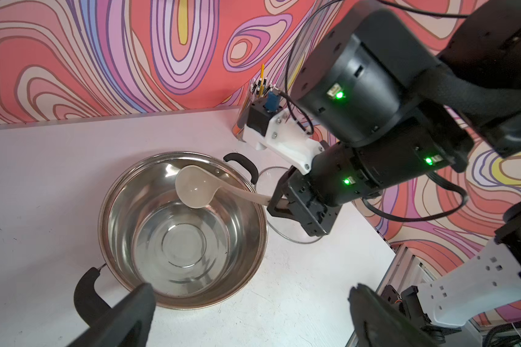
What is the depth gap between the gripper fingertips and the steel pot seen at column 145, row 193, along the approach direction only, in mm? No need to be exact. 268mm
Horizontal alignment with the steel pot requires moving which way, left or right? Left
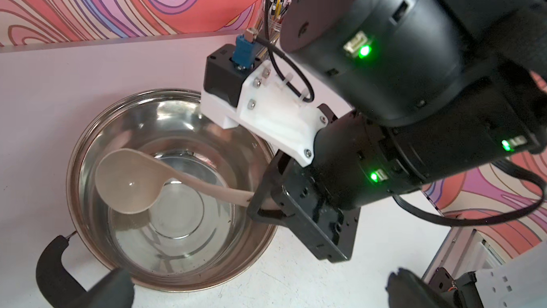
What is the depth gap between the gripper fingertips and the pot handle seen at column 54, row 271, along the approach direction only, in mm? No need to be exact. 95mm
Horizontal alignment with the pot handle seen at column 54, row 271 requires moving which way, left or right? Left
